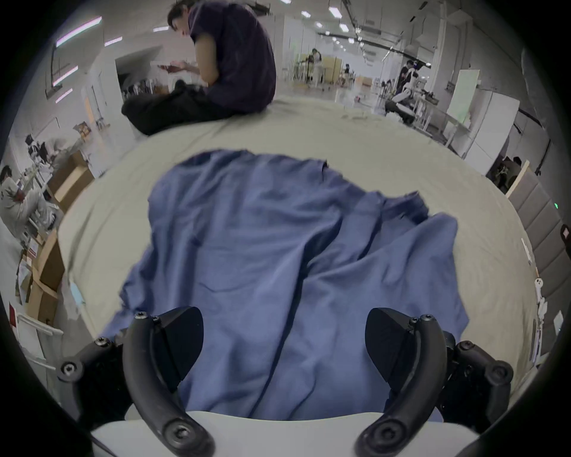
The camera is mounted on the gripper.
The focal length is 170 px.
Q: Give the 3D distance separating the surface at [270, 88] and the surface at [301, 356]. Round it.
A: 0.72 meters
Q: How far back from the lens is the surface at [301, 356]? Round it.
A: 0.11 meters
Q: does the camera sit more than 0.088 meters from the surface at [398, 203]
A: Yes
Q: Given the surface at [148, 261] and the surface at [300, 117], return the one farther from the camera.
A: The surface at [300, 117]
